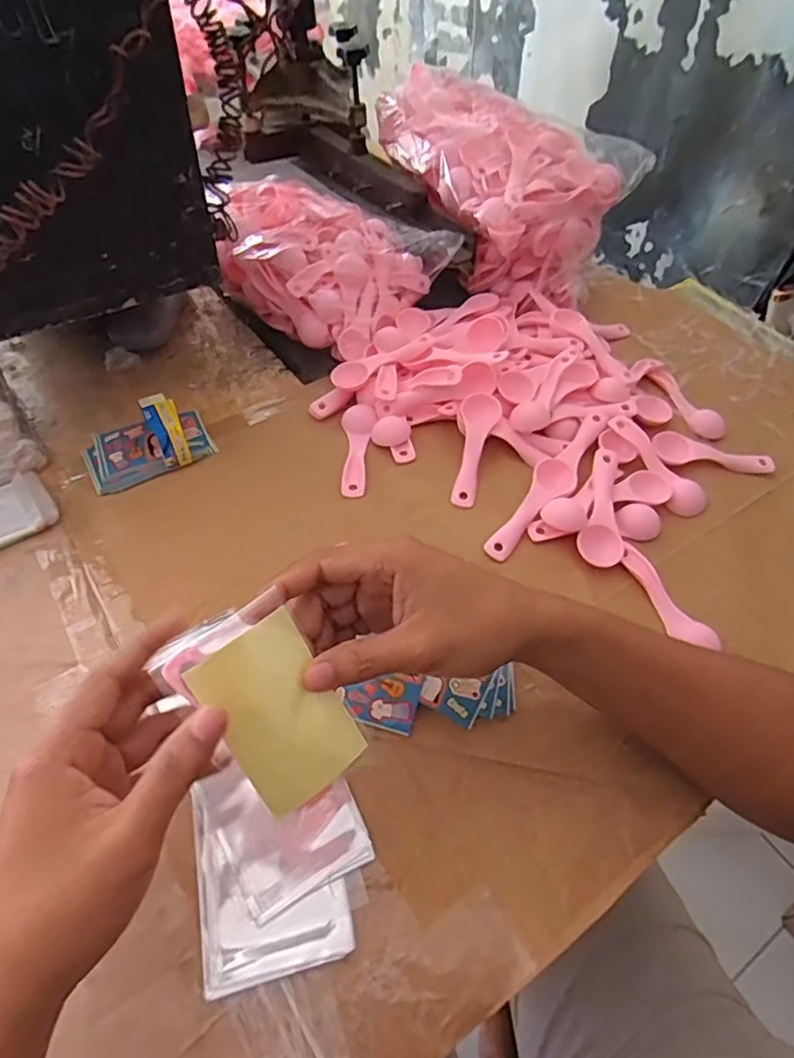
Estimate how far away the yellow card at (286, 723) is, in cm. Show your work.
Edges: (226, 643), (324, 792)
Real size across the view ~ 9.1 cm
Size in pixels = sqrt((324 - 226)**2 + (792 - 643)**2) = 178 px
Focal length ~ 600 px
Depth = focal length * real size / size in pixels = 600 * 9.1 / 178 = 30.7 cm
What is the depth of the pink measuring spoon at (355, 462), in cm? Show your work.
Edges: (361, 404), (346, 497)
Real size across the view ~ 8.6 cm
Size in pixels = sqrt((361 - 346)**2 + (497 - 404)**2) = 94 px
Depth = focal length * real size / size in pixels = 600 * 8.6 / 94 = 54.9 cm
